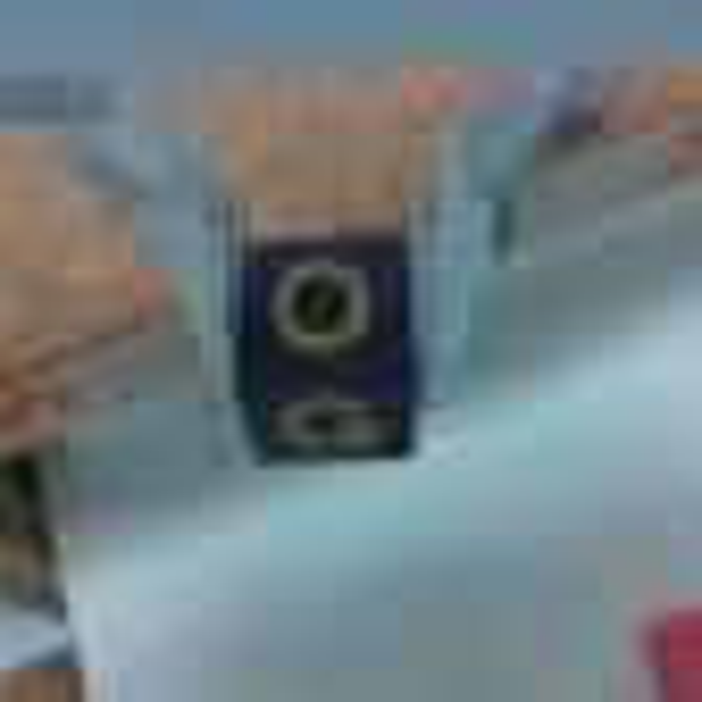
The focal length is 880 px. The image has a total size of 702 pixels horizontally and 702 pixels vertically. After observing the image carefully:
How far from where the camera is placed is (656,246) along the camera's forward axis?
334 millimetres

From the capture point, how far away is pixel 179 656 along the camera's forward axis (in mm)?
296

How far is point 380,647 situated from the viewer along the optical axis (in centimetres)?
29.1

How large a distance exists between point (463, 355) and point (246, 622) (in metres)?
0.12

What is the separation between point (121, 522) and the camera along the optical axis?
1.039 feet

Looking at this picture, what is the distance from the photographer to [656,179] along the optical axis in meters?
0.25

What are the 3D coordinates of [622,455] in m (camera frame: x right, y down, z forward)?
(0.091, 0.036, 0.306)

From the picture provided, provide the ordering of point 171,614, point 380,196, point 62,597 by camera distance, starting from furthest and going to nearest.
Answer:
point 62,597
point 171,614
point 380,196

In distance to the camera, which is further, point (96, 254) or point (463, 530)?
point (463, 530)

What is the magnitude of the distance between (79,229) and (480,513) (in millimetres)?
162

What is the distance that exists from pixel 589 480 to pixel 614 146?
0.404ft

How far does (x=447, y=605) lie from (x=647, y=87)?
172 millimetres

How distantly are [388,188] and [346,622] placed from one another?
0.15m

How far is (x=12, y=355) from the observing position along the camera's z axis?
23.0cm

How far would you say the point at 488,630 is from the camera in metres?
0.29

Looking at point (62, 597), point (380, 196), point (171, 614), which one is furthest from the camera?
point (62, 597)

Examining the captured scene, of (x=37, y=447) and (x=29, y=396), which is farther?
(x=37, y=447)

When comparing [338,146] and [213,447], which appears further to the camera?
[213,447]

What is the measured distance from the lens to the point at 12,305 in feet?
0.76

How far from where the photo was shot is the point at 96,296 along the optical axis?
23.2 centimetres

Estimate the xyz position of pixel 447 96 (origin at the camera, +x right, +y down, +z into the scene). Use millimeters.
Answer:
(23, -69, 237)

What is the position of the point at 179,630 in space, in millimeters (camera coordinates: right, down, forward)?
(-61, 95, 299)

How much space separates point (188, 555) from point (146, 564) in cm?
1.5
